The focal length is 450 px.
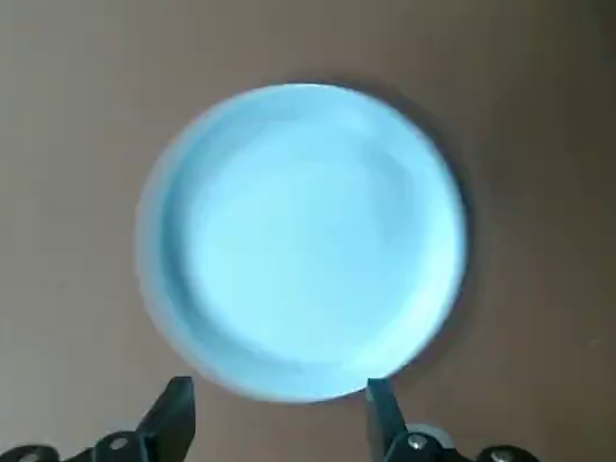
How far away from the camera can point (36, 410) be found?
0.866ft

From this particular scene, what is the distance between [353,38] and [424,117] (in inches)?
2.57

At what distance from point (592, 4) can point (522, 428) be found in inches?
10.94

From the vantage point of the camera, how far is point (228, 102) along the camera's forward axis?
0.261 metres

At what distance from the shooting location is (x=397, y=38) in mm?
275

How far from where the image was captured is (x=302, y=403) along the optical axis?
0.277 m

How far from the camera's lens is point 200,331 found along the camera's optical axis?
0.265 meters

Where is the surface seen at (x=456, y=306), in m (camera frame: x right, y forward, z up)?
(0.095, 0.283, -0.048)

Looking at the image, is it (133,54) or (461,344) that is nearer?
(133,54)

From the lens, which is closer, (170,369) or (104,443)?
(104,443)

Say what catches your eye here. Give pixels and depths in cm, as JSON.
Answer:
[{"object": "blue plate", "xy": [303, 241], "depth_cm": 27.3}]

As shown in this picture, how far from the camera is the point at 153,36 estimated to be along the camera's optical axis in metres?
0.263

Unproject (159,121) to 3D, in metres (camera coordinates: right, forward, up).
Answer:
(-0.088, 0.265, 0.065)

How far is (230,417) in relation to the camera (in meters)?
0.274

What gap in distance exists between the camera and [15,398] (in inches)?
10.34

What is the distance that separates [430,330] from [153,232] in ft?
0.585

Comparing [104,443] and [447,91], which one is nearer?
[104,443]

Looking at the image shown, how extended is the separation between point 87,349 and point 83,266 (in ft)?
0.167
